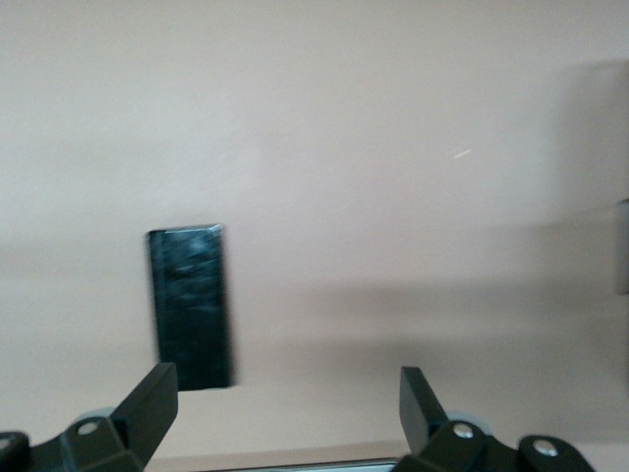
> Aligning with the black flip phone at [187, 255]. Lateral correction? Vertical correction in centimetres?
left: 11.3 cm; up: 1.9 cm
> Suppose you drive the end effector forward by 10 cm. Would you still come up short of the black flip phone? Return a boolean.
true
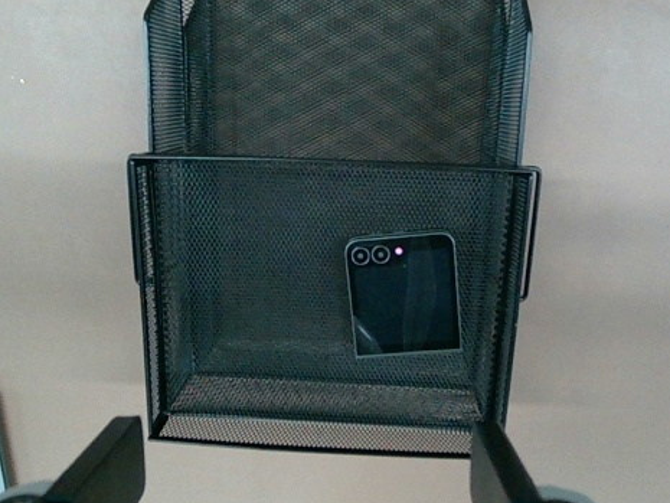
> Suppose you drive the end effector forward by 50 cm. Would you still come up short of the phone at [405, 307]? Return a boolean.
false
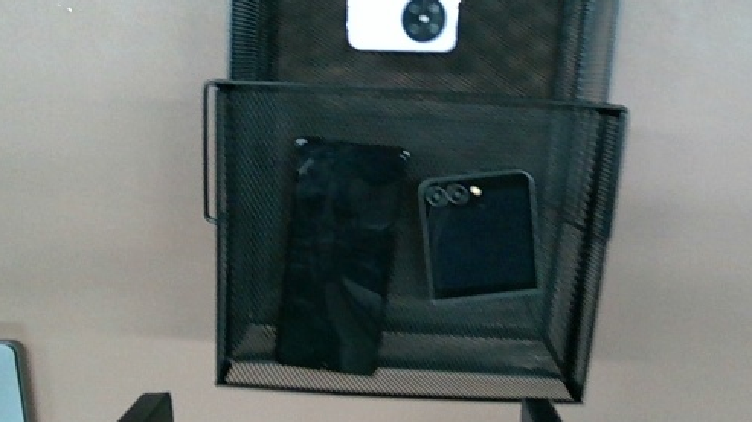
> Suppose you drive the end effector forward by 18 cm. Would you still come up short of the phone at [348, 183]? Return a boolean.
true
